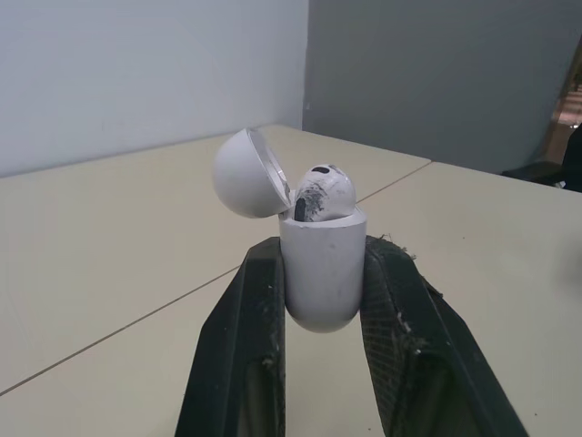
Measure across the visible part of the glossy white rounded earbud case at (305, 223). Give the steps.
True size ≈ 4.7 cm
Opposite edges: (248, 129), (358, 310)
Size in pixels = √((358 − 248)² + (310 − 129)²) = 212 px
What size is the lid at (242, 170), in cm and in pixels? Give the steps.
True size ≈ 1.9 cm
Opposite edges: (227, 140), (267, 216)
Size in pixels = √((267 − 227)² + (216 − 140)²) = 86 px
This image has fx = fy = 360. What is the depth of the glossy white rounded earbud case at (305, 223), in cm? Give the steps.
Distance from the camera = focal length × true size / size in pixels = 360 × 4.7 / 212 = 8.0 cm
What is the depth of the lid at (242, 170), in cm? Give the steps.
Distance from the camera = focal length × true size / size in pixels = 360 × 1.9 / 86 = 8.0 cm
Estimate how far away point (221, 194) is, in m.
0.081
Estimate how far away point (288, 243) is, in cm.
7.8
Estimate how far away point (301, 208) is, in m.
0.077
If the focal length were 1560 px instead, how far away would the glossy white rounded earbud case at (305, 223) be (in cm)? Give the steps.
Distance from the camera = focal length × true size / size in pixels = 1560 × 4.7 / 212 = 34.6 cm
